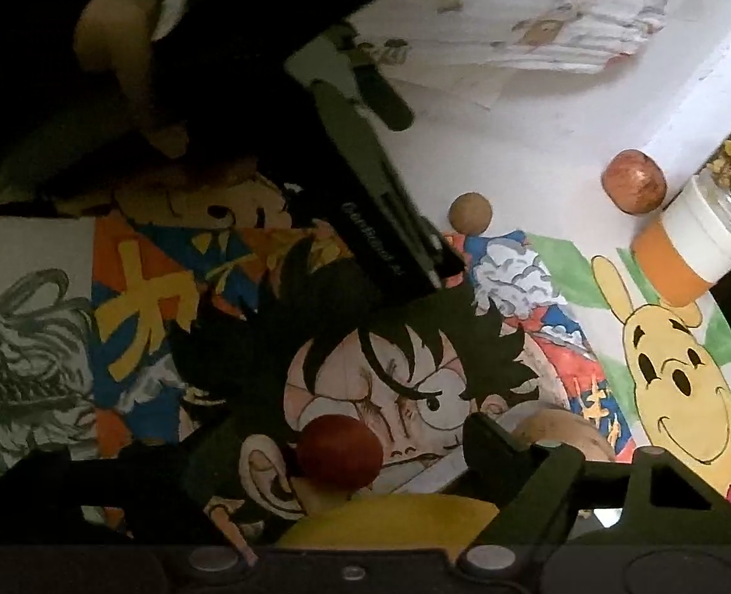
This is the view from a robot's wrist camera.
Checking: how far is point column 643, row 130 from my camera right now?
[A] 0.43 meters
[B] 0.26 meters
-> A
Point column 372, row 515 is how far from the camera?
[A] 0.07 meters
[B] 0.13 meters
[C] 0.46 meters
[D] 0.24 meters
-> B
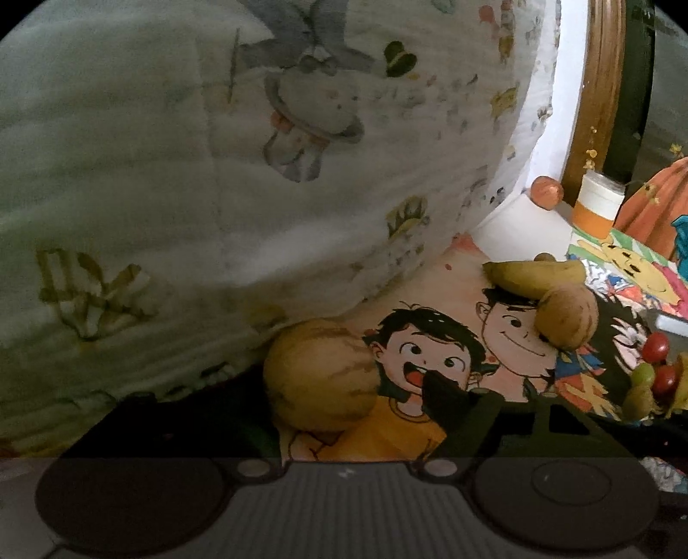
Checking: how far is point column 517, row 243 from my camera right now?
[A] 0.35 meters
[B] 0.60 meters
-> A
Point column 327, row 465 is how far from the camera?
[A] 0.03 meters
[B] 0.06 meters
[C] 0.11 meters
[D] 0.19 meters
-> B
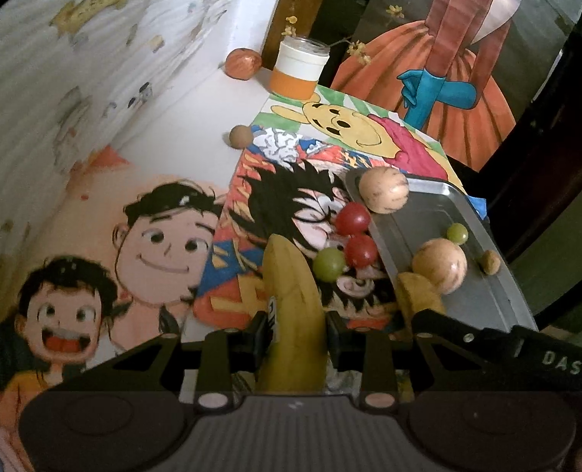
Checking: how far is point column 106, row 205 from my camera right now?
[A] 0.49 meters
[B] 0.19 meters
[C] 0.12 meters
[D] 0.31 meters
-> B
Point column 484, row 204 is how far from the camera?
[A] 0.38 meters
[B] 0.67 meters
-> A
